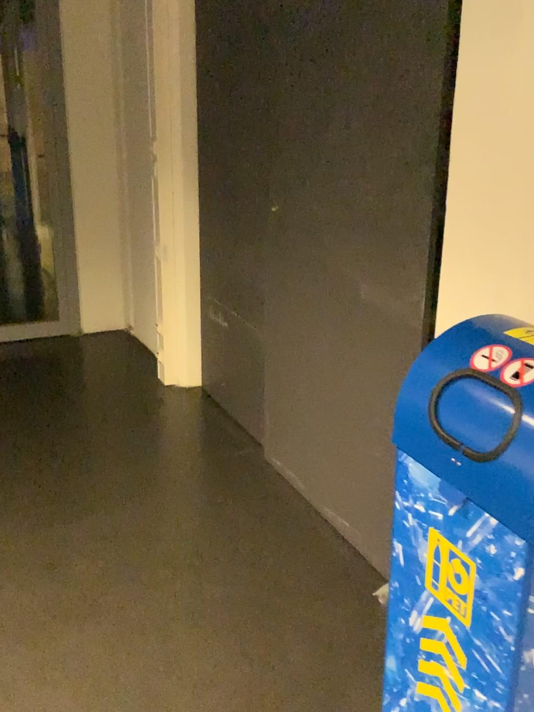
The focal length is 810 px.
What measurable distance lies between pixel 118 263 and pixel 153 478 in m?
1.99

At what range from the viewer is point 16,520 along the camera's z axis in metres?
2.88

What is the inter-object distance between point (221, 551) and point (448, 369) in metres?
1.50

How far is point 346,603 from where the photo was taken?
245 centimetres

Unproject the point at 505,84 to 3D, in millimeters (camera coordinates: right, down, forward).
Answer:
(503, -573, 1710)

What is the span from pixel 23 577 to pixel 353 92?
1.81 meters

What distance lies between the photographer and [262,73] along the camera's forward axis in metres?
2.96

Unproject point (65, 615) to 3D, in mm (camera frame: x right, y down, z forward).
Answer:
(-593, 764, 2374)

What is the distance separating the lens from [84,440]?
138 inches

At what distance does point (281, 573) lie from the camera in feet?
8.49

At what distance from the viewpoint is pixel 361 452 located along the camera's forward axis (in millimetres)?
2601

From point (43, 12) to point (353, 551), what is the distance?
11.6 ft

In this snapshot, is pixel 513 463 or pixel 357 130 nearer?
pixel 513 463

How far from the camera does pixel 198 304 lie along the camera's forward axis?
4.05 m

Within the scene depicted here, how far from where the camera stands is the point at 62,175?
4673mm

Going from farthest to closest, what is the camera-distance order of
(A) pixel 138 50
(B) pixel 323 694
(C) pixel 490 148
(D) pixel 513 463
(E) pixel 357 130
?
(A) pixel 138 50, (E) pixel 357 130, (B) pixel 323 694, (C) pixel 490 148, (D) pixel 513 463

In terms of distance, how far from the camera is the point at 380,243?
7.71ft

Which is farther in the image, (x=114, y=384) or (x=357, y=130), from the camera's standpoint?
(x=114, y=384)

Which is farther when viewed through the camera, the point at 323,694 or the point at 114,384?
the point at 114,384

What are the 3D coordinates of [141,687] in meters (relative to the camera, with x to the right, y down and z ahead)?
(-0.33, 0.86, 2.10)

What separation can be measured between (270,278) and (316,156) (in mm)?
617

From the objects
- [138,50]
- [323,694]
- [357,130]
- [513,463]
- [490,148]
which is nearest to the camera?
[513,463]

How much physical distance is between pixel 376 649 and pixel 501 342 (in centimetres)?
120
